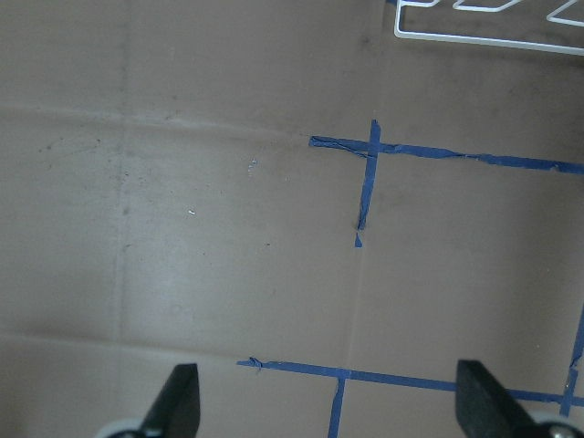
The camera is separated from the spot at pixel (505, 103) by 40.8 cm.
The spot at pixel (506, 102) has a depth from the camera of 40.8 cm.
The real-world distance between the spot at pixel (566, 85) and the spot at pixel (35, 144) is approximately 53.0 cm.
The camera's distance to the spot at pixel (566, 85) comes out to 40.4 cm.
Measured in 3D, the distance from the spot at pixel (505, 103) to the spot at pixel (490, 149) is 4.5 cm.
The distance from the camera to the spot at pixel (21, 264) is 45.4 cm.
